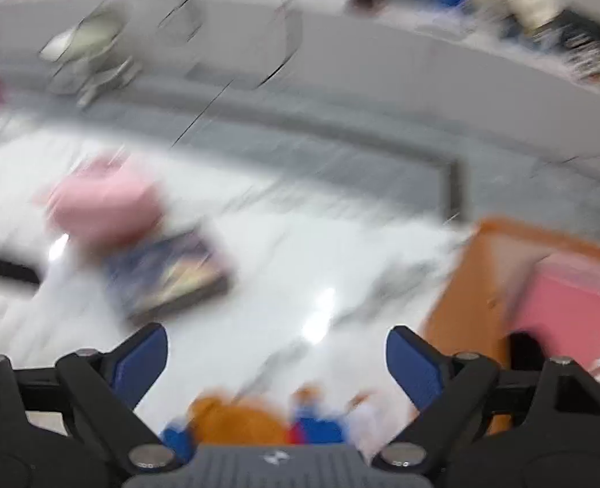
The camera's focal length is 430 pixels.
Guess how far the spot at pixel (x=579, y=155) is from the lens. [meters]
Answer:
The depth of the spot at pixel (x=579, y=155) is 1.231 m.
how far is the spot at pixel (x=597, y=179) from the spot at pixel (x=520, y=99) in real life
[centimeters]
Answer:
The direct distance between the spot at pixel (x=520, y=99) and the spot at pixel (x=597, y=179) works out to 42.9 cm.
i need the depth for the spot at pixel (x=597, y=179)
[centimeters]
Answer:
The distance between the lens and the spot at pixel (x=597, y=179) is 123.9 cm.
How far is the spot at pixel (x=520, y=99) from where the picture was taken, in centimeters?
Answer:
Along the camera's viewing axis, the spot at pixel (x=520, y=99) is 117.8 cm out.
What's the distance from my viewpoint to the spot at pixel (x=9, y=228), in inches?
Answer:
In camera coordinates, the spot at pixel (x=9, y=228) has a depth of 13.4 in.
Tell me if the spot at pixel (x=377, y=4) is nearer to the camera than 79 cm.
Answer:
No.
